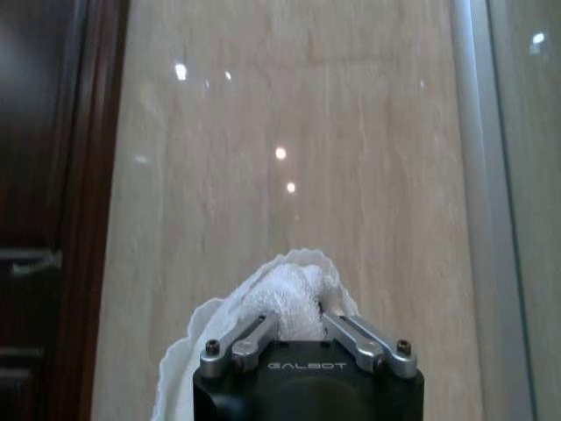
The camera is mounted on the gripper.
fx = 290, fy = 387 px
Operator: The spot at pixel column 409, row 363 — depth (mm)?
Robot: 126 mm
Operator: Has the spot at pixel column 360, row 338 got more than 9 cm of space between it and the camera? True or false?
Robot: True
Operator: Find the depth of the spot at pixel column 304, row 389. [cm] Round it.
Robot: 11 cm
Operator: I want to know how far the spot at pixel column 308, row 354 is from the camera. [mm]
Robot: 137 mm
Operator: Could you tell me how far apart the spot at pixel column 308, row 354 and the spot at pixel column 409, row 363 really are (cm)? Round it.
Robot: 5 cm
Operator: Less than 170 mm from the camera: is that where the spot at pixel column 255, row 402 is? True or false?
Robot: True
